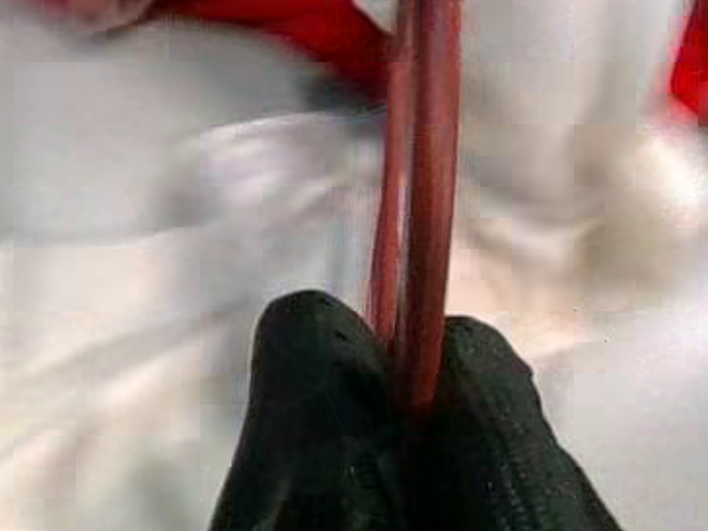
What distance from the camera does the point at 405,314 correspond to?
78 mm

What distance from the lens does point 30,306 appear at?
0.626 ft

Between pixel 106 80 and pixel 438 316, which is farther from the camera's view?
pixel 106 80

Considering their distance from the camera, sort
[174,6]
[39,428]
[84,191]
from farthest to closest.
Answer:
[174,6] → [84,191] → [39,428]

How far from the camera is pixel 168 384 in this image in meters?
0.195

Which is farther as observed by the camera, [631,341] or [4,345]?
[631,341]

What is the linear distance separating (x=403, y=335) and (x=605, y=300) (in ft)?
0.942

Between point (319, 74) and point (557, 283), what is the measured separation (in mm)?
128

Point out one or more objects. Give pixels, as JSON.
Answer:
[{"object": "thin red hanger", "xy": [424, 106]}]

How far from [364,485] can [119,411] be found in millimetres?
135

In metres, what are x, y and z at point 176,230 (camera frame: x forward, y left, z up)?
(0.230, 0.053, 0.010)

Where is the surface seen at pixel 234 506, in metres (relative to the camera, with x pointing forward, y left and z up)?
(0.064, 0.010, -0.020)

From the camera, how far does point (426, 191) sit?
75 millimetres

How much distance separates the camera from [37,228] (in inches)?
8.13

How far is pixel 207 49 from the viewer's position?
0.947ft

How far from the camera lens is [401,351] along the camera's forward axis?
0.078 meters

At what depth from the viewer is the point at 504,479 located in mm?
65

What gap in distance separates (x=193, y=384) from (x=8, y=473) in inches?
1.98
